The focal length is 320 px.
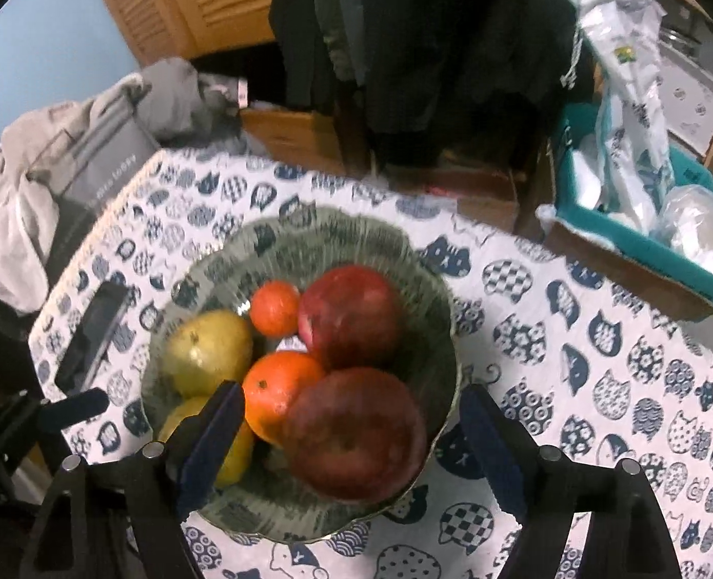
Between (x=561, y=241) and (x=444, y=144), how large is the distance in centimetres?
42.1

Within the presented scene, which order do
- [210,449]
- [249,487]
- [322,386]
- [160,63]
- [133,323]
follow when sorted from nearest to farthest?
[210,449] < [322,386] < [249,487] < [133,323] < [160,63]

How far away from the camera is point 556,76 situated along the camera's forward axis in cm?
28.8

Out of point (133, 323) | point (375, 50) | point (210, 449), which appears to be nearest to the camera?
point (210, 449)

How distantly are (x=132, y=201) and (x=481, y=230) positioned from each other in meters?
0.470

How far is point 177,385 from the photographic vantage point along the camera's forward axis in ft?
0.632

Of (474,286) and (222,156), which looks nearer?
(474,286)

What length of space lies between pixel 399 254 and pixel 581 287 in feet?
0.507

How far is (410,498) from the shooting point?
165 mm

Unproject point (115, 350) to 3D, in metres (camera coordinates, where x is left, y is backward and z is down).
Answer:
(0.276, -0.282, 0.067)

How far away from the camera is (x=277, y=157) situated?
2.726 feet

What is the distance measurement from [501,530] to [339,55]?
0.585m

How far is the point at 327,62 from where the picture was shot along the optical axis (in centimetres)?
41.3

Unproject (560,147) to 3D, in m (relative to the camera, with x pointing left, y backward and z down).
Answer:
(-0.283, -0.342, -0.201)

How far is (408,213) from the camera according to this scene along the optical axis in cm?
26.9

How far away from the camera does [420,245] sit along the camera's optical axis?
0.829ft

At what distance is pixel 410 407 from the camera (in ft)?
0.450

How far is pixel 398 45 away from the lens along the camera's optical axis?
1.014 feet

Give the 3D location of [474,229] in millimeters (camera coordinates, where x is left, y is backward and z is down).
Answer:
(-100, -252, -51)

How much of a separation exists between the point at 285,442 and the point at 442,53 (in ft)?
1.532

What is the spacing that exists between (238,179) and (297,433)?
306 millimetres

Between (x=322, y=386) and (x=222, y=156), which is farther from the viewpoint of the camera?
(x=222, y=156)

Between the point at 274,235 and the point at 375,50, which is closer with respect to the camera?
the point at 274,235
